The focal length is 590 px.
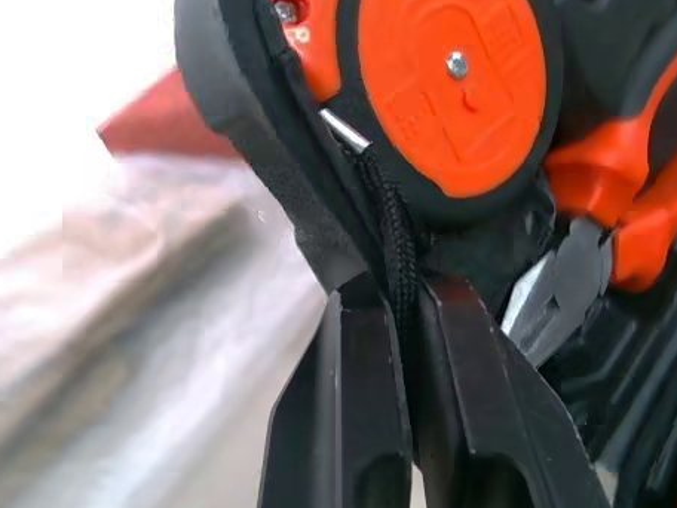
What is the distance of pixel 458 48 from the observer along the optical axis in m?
0.10

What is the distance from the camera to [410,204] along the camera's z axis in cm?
9.1

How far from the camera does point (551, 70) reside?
0.11 m

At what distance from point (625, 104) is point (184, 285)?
217 millimetres

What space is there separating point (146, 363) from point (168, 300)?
0.125 feet

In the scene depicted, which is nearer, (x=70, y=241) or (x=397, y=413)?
(x=397, y=413)

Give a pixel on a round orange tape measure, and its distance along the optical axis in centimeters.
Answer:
(452,58), 9.6 centimeters

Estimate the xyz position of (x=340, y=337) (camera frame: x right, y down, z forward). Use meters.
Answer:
(0.000, 0.010, 0.071)

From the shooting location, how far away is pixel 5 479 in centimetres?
22.8

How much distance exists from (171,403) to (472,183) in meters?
0.17

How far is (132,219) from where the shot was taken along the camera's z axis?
0.31 meters

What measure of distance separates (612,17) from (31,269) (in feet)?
0.95

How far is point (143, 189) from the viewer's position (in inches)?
13.17

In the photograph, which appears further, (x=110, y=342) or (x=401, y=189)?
(x=110, y=342)

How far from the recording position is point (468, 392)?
6.4 cm

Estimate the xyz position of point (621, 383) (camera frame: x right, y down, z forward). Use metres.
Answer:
(0.068, 0.032, 0.140)

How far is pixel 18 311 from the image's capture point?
0.28 metres

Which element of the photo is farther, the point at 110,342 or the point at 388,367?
the point at 110,342
